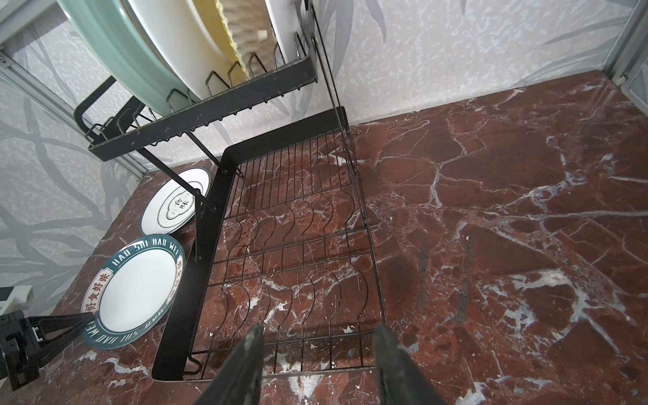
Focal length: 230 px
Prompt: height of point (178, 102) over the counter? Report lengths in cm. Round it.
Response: approximately 25cm

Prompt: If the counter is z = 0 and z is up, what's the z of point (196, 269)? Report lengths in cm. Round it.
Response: approximately 5cm

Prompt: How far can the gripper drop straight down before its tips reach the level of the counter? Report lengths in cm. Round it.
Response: approximately 22cm

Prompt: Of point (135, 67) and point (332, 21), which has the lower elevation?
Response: point (332, 21)

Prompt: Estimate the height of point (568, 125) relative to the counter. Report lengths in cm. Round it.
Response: approximately 0cm

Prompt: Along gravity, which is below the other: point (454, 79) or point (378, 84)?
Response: point (454, 79)

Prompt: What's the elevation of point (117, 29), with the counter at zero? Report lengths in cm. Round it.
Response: approximately 31cm

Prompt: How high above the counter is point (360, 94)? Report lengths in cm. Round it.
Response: approximately 4cm

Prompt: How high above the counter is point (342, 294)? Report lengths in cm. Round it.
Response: approximately 0cm

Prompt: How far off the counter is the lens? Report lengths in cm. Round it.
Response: approximately 32cm

